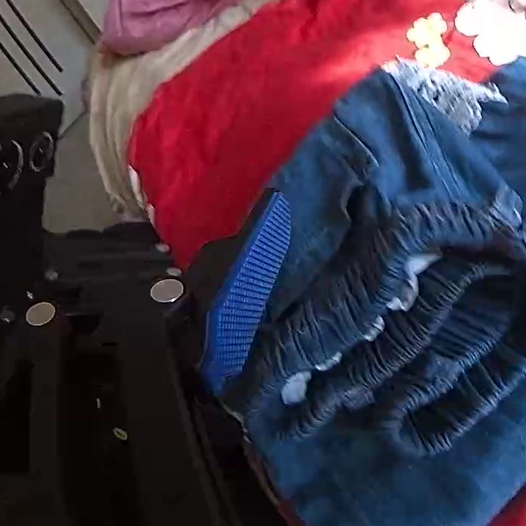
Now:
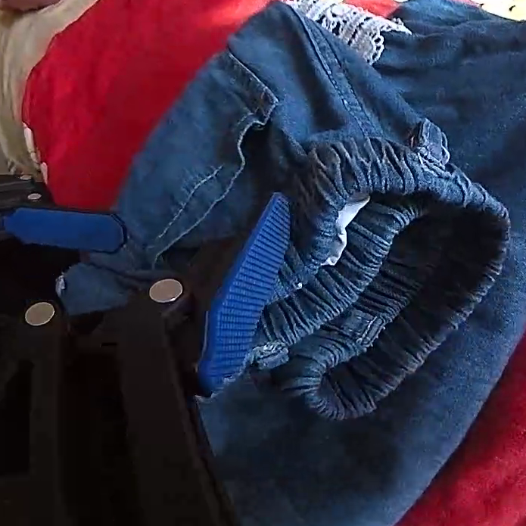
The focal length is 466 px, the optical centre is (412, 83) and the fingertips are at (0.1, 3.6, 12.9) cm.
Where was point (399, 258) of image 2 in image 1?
[480, 309]
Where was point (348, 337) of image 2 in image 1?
[428, 380]
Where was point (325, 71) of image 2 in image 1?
[420, 137]
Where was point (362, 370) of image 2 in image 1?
[441, 411]
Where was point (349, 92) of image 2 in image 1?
[439, 157]
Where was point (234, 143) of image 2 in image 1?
[341, 203]
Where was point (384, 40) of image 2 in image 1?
[481, 108]
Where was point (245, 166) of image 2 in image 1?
[350, 224]
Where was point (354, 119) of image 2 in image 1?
[442, 182]
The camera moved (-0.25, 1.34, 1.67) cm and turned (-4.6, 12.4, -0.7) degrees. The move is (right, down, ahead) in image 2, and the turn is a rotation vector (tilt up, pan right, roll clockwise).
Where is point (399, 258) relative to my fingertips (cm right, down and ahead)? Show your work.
Match in image 1: (480, 309)
Lens distortion: too large to triangulate
Estimated depth ≈ 13.2 cm
Right of the camera ≈ -0.4 cm
Down from the camera ≈ 5.2 cm
From the fingertips = (right, down, depth) - fingertips = (-0.4, 5.2, 13.2) - (0.1, 3.6, 12.9) = (-0.5, 1.6, 0.3) cm
Between the fingers? maybe
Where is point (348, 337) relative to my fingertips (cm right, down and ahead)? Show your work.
Match in image 1: (428, 380)
Lens distortion: too large to triangulate
Estimated depth ≈ 12.5 cm
Right of the camera ≈ -1.9 cm
Down from the camera ≈ 7.7 cm
From the fingertips = (right, down, depth) - fingertips = (-1.9, 7.7, 12.5) - (0.1, 3.6, 12.9) = (-2.0, 4.1, -0.4) cm
Between the fingers? no
